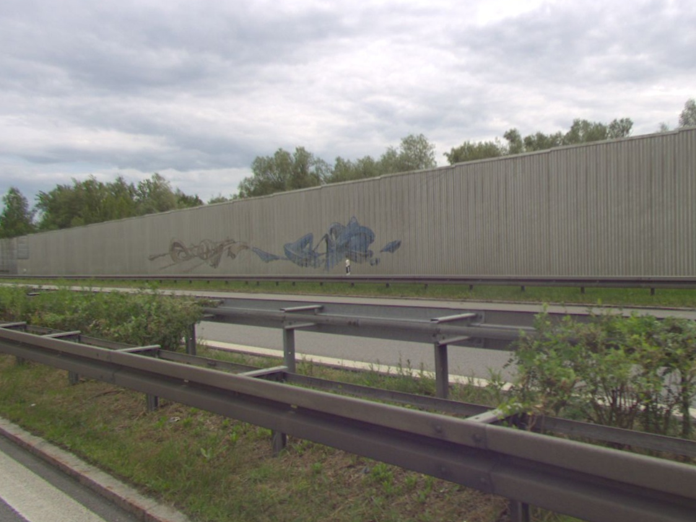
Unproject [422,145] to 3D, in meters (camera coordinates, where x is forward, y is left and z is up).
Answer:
(54.77, -6.71, 10.05)

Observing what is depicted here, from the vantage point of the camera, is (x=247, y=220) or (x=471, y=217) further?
(x=247, y=220)

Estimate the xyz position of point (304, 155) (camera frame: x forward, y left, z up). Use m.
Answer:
(61.77, 4.10, 10.06)

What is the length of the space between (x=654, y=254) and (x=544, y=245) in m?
3.56

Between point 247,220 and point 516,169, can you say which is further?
point 247,220

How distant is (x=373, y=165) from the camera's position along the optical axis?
198ft

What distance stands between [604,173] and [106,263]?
41.5m

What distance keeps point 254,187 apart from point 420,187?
42.2 meters

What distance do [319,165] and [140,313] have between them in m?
57.2

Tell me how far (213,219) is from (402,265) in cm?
1558

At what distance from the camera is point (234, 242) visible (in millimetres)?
34283

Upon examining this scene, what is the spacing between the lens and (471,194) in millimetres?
21210

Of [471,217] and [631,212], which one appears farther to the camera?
[471,217]

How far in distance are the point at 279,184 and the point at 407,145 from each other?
1652cm

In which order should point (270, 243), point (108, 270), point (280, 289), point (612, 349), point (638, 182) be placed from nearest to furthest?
point (612, 349), point (638, 182), point (280, 289), point (270, 243), point (108, 270)

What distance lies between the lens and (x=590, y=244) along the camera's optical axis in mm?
17701

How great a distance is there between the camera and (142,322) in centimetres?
740

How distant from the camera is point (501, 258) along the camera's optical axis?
2027 centimetres

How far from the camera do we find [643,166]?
53.8ft

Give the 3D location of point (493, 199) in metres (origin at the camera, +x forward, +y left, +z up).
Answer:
(20.41, -4.92, 2.02)

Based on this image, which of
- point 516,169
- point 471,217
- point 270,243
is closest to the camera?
point 516,169

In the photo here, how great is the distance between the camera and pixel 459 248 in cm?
2166

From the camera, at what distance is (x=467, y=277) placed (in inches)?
747
